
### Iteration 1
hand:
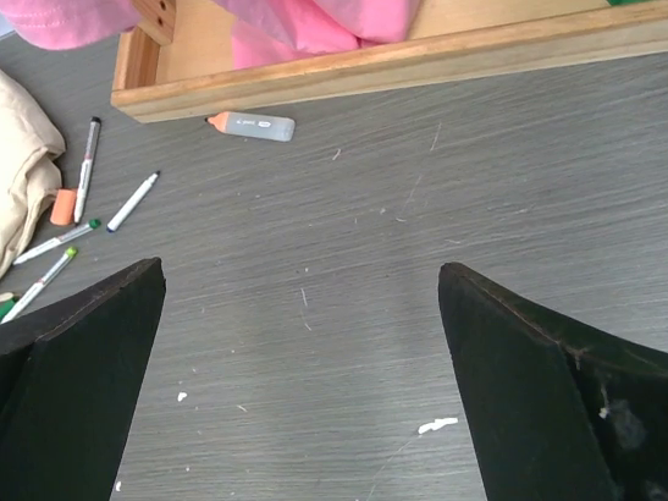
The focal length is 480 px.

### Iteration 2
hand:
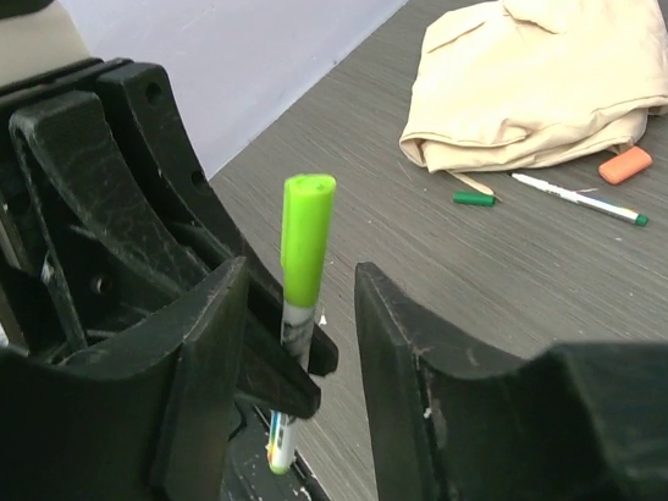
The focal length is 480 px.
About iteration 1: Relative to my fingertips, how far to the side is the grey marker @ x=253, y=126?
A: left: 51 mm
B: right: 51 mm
A
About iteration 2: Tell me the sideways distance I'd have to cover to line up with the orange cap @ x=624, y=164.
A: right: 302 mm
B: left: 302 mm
A
